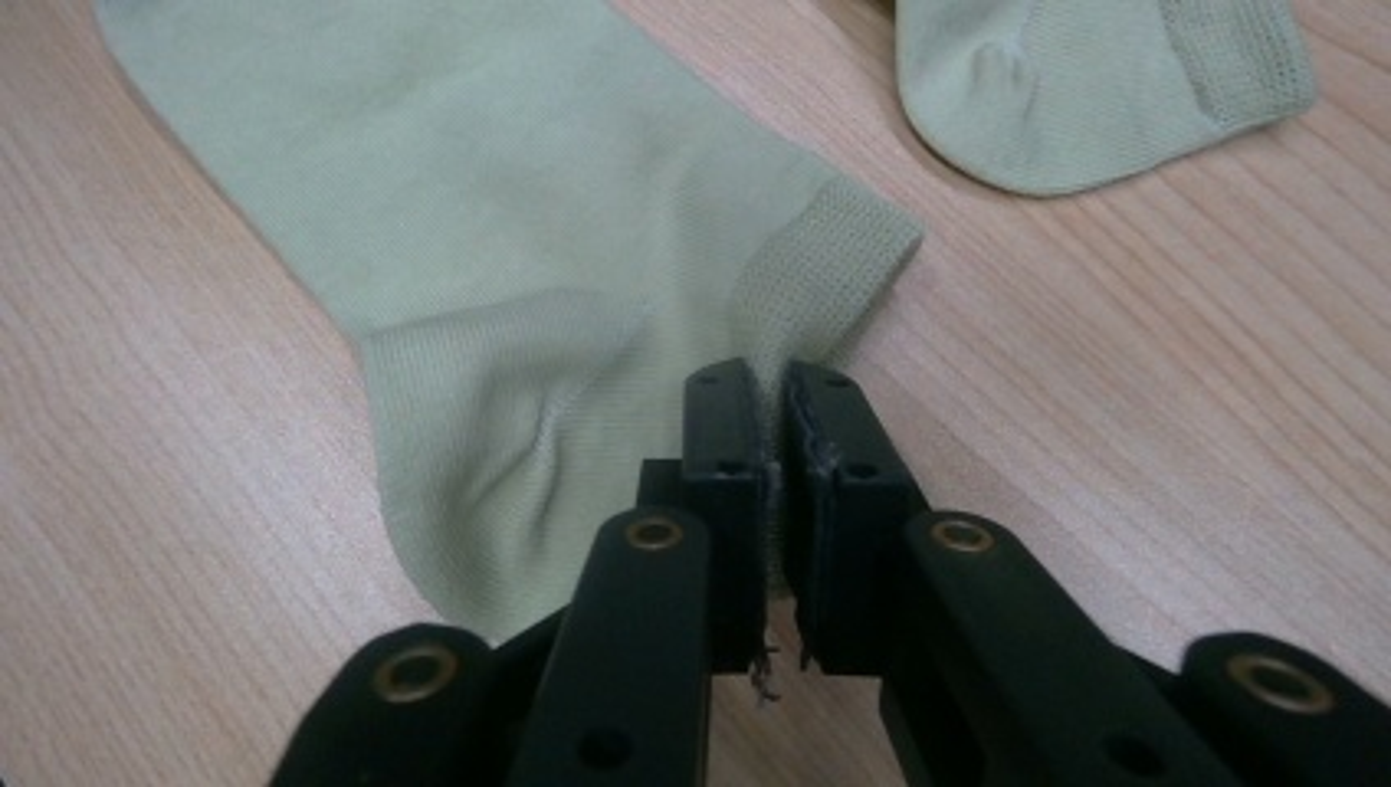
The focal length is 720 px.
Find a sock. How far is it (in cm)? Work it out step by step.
Location: (1064, 90)
Opposite edges: (903, 98), (1310, 98)
Apparent size = 1310 − 903 = 407 px
Actual size ≈ 7.7 cm
Depth = focal length × actual size / apparent size = 720 × 7.7 / 407 = 13.6 cm
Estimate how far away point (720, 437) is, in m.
0.082
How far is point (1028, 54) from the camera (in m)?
0.137
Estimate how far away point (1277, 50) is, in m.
0.137
